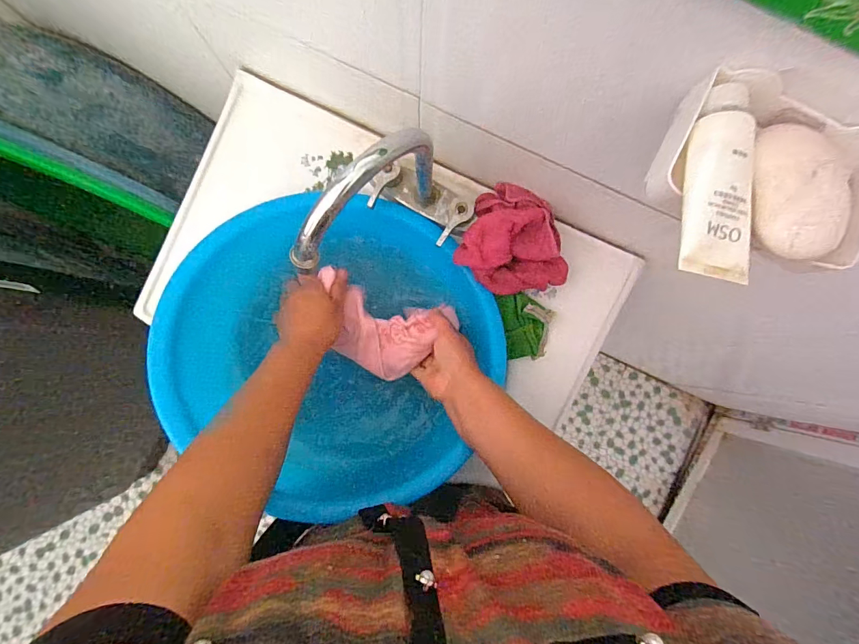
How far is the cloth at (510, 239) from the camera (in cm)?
48.2
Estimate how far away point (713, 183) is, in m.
0.231
